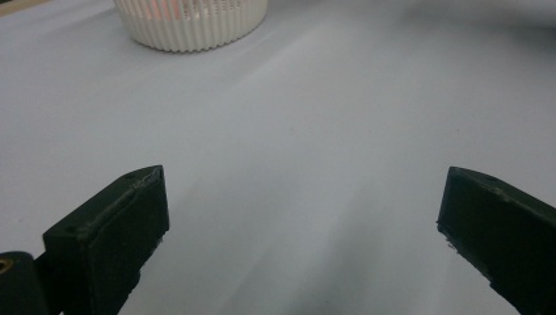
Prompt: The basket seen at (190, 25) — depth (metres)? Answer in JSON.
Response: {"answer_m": 0.234}

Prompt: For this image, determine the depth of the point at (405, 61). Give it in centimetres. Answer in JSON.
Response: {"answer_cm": 25.9}

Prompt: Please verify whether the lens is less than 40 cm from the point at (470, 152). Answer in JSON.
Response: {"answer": true}

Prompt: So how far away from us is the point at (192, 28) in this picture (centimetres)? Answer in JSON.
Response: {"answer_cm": 23.5}

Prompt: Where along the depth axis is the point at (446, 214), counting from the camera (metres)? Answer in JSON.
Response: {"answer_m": 0.087}

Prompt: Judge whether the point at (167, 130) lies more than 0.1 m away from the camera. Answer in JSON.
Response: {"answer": true}

